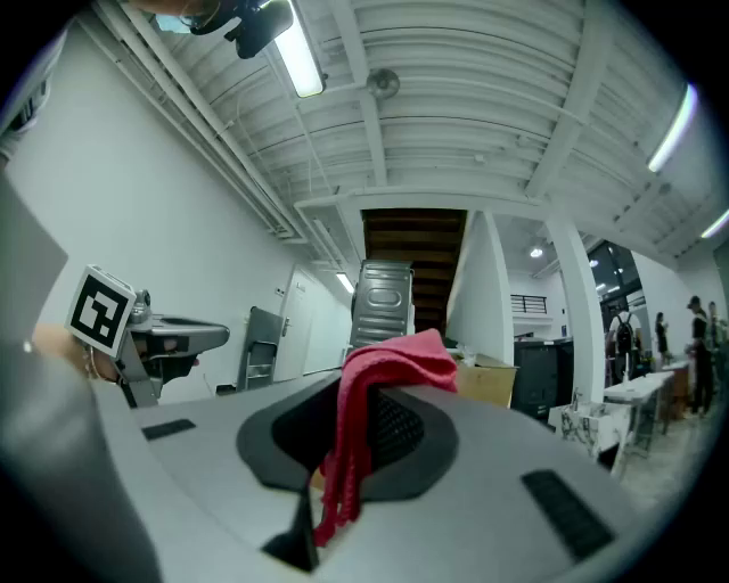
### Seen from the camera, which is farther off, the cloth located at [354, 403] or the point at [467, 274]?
the point at [467, 274]

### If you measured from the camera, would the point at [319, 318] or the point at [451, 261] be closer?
the point at [451, 261]

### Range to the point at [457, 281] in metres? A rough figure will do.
2.3 m

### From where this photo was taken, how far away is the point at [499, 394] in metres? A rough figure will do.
0.8 m

